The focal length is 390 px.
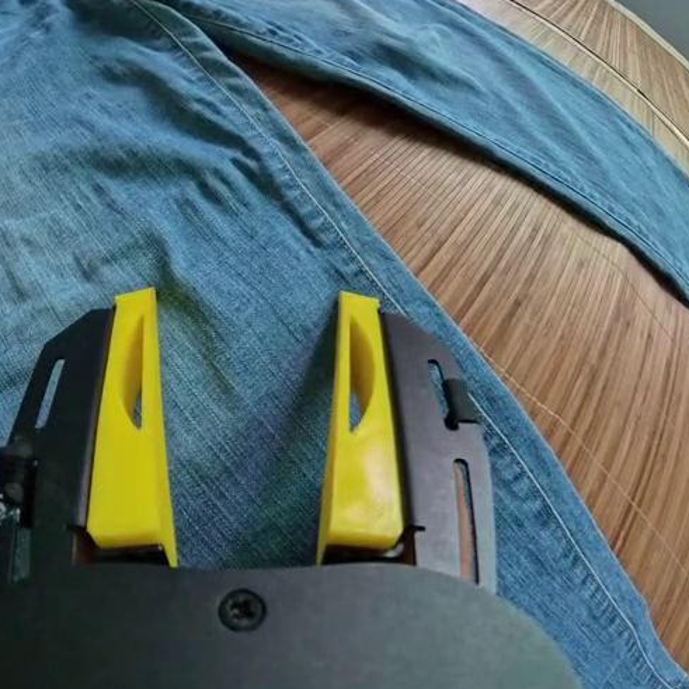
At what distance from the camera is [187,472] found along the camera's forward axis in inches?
5.93

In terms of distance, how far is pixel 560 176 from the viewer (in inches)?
11.03

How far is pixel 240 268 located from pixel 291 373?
0.059 m

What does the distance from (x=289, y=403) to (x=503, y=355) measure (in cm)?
12.0

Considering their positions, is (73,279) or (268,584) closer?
(268,584)

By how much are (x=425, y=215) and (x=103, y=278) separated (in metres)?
0.186

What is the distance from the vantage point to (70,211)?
0.173m

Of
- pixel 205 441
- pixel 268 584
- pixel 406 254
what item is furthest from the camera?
pixel 406 254

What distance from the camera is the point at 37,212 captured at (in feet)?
0.546

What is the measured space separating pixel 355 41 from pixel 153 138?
194mm

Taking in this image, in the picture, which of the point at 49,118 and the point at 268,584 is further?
the point at 49,118

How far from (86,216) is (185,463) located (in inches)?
5.63

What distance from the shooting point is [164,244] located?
0.182 meters

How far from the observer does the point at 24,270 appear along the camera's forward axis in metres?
0.156

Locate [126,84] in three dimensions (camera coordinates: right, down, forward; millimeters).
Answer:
(-145, -185, 209)

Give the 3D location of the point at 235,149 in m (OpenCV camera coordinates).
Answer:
(-0.061, -0.116, 0.209)

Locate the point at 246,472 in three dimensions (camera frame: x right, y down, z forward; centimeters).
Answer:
(-3.9, 5.4, 15.8)

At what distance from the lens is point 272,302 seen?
0.187 m

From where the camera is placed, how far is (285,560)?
150mm

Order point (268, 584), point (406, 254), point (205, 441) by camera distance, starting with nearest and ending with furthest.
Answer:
point (268, 584) → point (205, 441) → point (406, 254)

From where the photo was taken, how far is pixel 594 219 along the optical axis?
0.907 feet

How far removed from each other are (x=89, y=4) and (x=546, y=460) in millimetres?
500
